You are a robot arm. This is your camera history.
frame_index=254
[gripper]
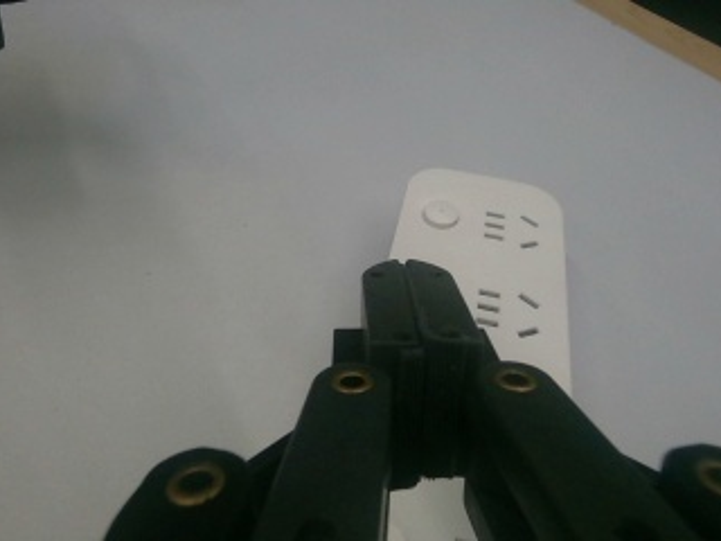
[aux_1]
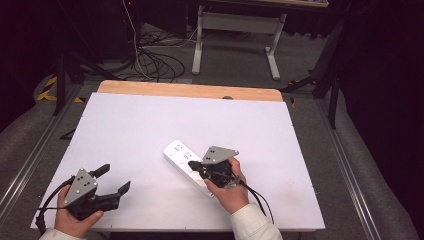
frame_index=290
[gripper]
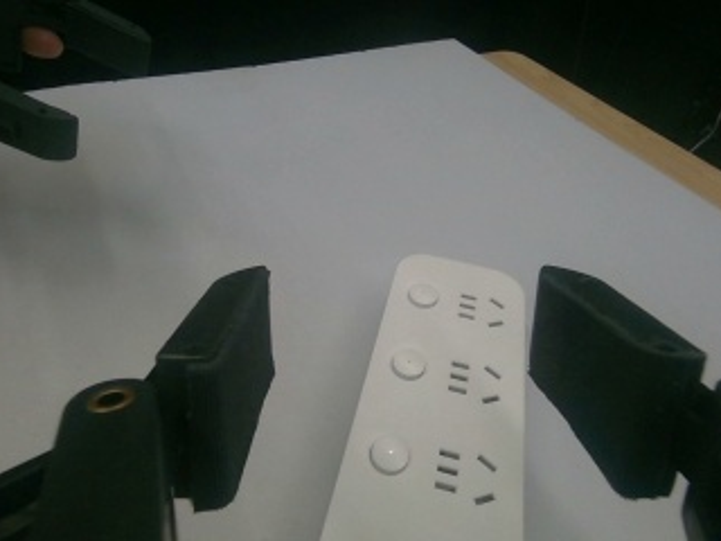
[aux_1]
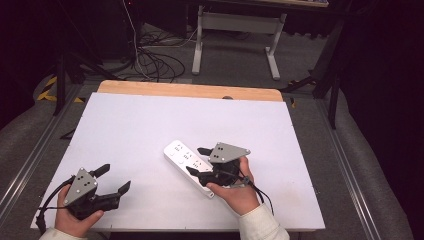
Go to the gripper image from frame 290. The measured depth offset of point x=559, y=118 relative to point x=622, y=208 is 9.3 centimeters.
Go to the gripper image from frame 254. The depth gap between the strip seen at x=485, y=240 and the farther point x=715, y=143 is 11.7 centimeters.
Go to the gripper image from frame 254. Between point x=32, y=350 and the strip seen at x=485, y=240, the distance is 18.4 centimeters.
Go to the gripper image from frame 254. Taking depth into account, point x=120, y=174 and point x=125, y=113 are 5.8 centimeters apart.
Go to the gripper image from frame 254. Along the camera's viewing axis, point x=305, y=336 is 20.2 centimeters out.
